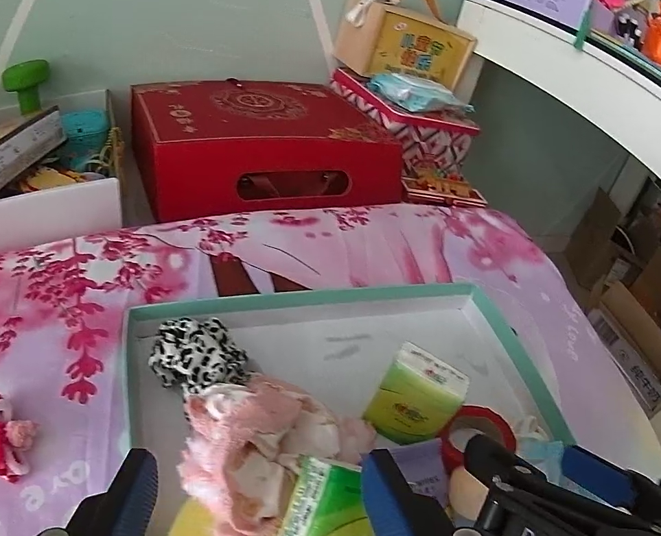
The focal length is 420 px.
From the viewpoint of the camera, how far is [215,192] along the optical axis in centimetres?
45.0

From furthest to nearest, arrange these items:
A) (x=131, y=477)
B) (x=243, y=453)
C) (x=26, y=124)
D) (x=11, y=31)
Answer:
(x=11, y=31) > (x=26, y=124) > (x=243, y=453) > (x=131, y=477)

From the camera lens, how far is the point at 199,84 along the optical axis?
0.58 metres

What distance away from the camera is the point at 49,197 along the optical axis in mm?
316

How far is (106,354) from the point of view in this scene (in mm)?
249

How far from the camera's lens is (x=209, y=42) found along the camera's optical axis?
0.58 meters

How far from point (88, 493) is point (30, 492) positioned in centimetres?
3.7

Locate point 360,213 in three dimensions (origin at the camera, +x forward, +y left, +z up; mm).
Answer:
(454, -33, 59)

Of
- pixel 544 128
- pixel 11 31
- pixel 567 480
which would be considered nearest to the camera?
pixel 567 480

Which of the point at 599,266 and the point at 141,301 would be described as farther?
the point at 599,266

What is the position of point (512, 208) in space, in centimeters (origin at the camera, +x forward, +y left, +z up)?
(125.5, -58.1, 20.7)

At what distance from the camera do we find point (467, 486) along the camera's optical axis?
8.00 inches

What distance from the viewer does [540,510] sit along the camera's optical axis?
11.0 cm

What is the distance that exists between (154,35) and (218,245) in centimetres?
40.8

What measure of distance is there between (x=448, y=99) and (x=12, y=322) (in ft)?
2.06

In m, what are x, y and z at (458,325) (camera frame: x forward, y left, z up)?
(0.354, -0.112, -0.046)

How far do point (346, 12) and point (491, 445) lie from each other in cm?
67.1

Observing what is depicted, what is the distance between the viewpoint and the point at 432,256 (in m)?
0.42

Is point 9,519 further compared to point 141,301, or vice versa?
point 141,301

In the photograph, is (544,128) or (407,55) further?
(544,128)

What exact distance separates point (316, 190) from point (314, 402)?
365 millimetres

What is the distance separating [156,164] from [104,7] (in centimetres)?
31.0

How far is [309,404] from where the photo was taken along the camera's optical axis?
186 mm
